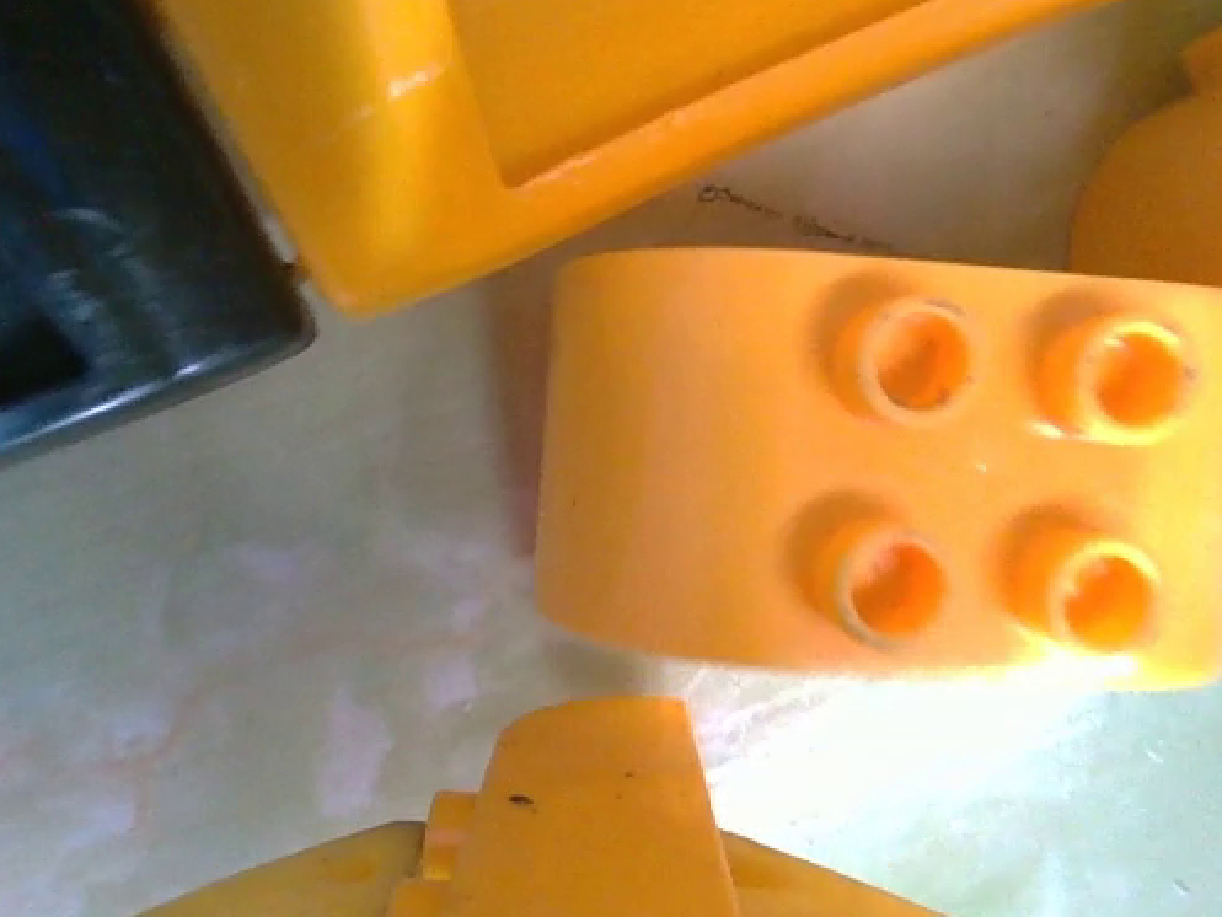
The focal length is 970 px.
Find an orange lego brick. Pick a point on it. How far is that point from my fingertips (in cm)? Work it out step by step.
Where the fingertips would meet: pixel (544, 815), depth ≈ 9.5 cm
Orange lego brick: pixel (824, 463), depth ≈ 7.1 cm
Forward = object depth - fingertip depth = 7.1 - 9.5 = -2.4 cm
Right of the fingertips ≈ 2.0 cm
Down from the fingertips ≈ -3.3 cm
Distance = sqrt(forward^2 + right^2 + down^2) = sqrt((-2.4)^2 + 2.0^2 + (-3.3)^2) = 4.5 cm
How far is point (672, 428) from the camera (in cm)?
7.5
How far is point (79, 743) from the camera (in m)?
0.107
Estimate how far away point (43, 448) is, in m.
0.076
